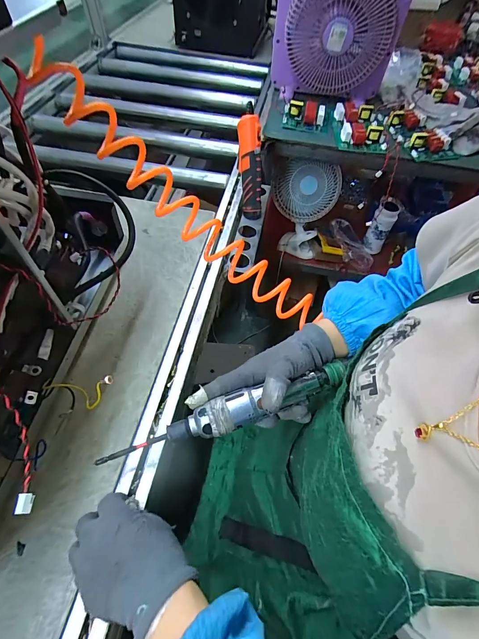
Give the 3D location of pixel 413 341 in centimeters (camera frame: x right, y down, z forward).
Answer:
(13.1, 1.7, 23.4)

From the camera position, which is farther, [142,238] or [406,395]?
[142,238]

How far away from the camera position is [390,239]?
118.2cm

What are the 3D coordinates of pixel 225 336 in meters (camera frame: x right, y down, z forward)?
(-0.060, 0.073, 1.326)

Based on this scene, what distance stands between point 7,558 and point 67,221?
0.46 metres

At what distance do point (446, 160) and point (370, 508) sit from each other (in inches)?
34.65

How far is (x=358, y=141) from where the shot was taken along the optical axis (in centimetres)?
77.2

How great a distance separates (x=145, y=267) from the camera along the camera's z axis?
56.1 cm

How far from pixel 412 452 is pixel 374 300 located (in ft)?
0.69

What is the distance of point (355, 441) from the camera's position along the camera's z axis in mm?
234

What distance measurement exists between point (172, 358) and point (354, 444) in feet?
1.02

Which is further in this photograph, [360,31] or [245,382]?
[360,31]

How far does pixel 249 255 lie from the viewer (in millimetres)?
624

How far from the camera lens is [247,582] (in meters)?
0.36

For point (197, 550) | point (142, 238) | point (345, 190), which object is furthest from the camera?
point (345, 190)

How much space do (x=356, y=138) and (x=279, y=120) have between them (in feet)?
0.67

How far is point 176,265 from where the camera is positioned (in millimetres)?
570

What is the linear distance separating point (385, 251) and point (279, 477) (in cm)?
104.8

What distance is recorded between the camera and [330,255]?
108.4 cm

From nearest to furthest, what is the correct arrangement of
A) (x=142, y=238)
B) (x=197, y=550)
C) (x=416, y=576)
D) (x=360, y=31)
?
(x=416, y=576), (x=197, y=550), (x=142, y=238), (x=360, y=31)

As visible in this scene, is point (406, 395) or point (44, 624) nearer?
point (406, 395)

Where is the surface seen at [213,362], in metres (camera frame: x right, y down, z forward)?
(-0.095, 0.156, 1.124)

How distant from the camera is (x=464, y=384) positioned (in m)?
0.19
